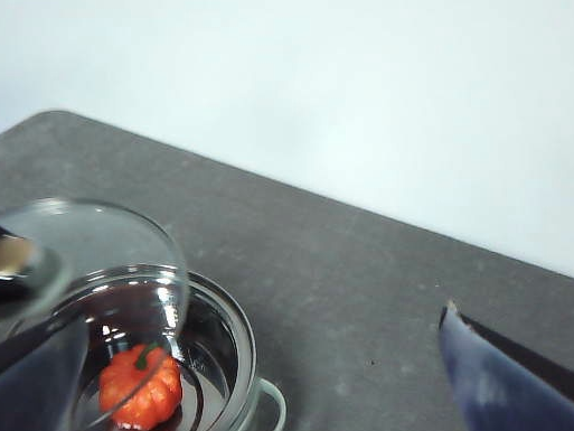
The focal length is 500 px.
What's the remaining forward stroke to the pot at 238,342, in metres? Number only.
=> 0.299
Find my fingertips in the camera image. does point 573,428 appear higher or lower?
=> lower
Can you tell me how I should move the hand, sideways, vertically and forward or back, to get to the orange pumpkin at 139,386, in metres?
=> left 0.112, down 0.228, forward 0.253
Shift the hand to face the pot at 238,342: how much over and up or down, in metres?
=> left 0.025, down 0.213
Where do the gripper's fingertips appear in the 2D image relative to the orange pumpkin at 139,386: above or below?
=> above
